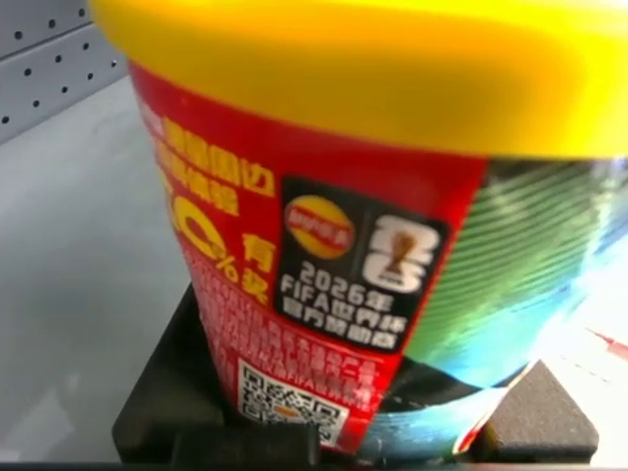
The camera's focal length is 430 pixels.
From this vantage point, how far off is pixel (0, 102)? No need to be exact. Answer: 27 cm
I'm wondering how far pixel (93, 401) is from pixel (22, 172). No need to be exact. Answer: 16 cm
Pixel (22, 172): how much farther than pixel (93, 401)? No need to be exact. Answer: 8 cm
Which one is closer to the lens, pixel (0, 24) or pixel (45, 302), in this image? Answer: pixel (45, 302)
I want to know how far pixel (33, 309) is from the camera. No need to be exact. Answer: 21 cm
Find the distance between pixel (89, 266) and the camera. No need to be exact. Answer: 23 cm
